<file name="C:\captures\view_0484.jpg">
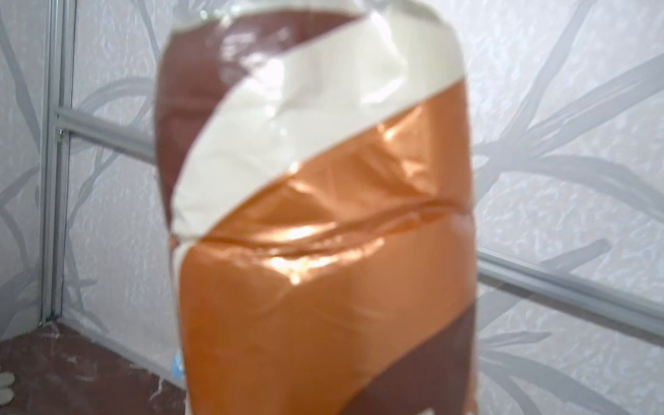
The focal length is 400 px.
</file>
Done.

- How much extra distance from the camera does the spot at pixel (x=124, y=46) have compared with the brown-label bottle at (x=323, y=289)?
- approx. 676 millimeters
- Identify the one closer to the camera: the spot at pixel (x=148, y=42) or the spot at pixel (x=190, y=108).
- the spot at pixel (x=190, y=108)
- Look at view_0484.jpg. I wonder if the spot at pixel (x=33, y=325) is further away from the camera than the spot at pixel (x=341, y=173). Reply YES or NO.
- YES
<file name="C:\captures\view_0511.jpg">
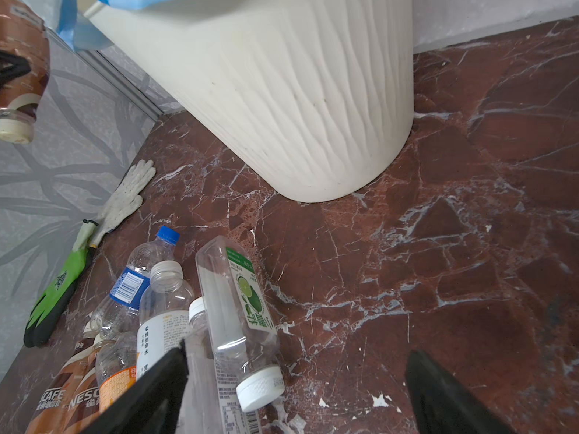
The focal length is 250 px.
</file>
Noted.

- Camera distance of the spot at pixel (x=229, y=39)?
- approx. 145 millimeters
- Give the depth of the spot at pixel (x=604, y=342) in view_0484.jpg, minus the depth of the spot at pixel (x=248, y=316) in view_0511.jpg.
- 265 millimeters
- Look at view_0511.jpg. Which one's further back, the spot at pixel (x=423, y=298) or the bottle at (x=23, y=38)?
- the bottle at (x=23, y=38)
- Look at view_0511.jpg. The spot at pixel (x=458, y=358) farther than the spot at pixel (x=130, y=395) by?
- approx. 118 millimeters
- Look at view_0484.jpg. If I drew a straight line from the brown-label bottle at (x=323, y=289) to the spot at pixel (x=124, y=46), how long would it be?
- approx. 813 millimeters
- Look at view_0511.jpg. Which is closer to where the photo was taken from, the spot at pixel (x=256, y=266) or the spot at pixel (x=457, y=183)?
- the spot at pixel (x=457, y=183)
